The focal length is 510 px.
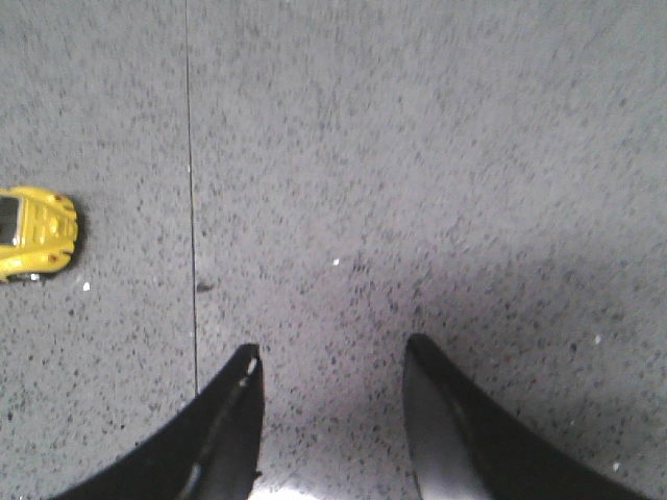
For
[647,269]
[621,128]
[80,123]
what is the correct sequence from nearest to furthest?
1. [647,269]
2. [621,128]
3. [80,123]

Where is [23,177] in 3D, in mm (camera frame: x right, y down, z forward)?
(-173, -34, 291)

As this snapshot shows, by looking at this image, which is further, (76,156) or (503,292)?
(76,156)

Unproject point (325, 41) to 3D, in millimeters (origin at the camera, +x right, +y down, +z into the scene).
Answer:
(-3, -118, 308)

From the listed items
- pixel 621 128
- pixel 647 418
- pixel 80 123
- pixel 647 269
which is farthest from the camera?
pixel 80 123

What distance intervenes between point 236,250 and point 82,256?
0.268ft

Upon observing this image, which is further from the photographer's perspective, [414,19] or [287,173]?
[414,19]

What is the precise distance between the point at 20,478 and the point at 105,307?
0.08m

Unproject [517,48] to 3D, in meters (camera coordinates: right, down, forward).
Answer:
(0.107, -0.109, 0.296)

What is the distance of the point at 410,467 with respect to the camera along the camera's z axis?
8.90 inches

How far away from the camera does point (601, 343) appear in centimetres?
23.7

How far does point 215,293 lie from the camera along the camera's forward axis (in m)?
0.26

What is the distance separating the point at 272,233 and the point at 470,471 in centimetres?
20.8

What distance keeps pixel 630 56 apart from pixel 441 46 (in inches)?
4.08

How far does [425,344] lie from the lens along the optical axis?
109 millimetres

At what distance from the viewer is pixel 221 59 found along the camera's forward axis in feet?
1.01

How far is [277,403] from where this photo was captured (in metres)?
0.24

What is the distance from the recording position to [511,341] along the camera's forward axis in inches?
9.48

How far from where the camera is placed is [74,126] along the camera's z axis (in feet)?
0.98

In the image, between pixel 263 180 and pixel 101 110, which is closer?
pixel 263 180

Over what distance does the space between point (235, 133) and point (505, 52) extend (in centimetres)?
16.1

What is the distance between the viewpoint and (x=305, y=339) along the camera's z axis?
0.25 metres

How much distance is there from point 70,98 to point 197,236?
123mm
